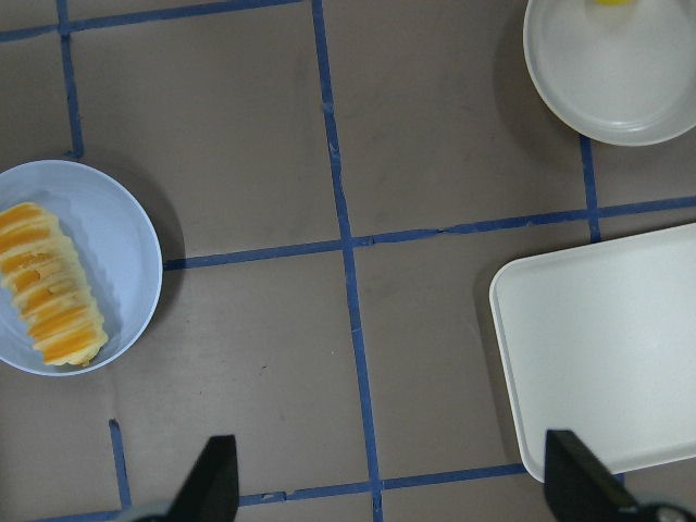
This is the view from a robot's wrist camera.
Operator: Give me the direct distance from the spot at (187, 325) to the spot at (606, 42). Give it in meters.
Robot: 0.481 m
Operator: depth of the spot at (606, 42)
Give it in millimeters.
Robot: 474 mm
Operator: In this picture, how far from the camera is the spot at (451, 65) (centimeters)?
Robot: 48.1 cm
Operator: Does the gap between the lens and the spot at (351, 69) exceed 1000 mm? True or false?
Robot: false
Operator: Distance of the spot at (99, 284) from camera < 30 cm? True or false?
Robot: false
